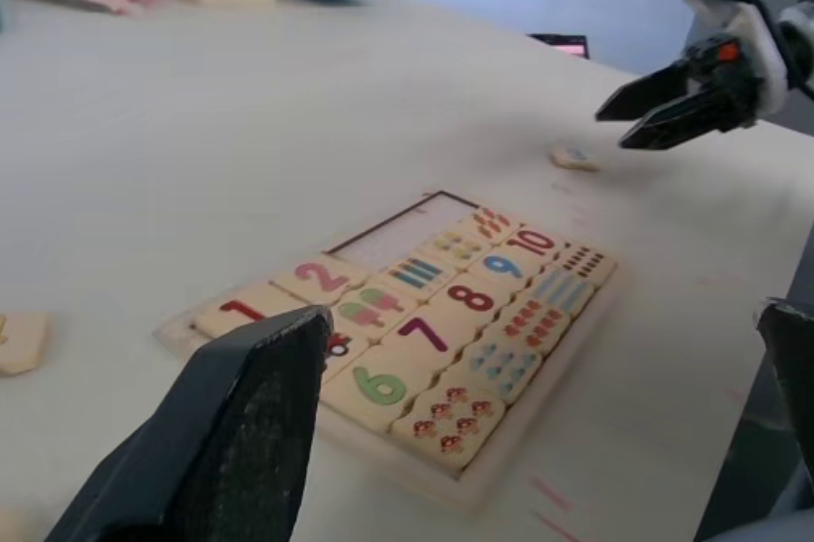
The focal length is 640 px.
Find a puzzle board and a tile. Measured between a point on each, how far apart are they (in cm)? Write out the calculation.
Puzzle board: at (463, 305), depth ≈ 27.7 cm
Tile: at (255, 302), depth ≈ 25.0 cm
Difference in the image plane ≈ 8.1 cm
Depth difference = 27.7 - 25.0 = 2.7 cm
Straight-line distance = sqrt(difference in the image plane^2 + depth difference^2) = sqrt(8.1^2 + 2.7^2) = 8.5 cm
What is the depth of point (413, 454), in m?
0.203
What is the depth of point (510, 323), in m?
0.274
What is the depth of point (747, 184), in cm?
53.0
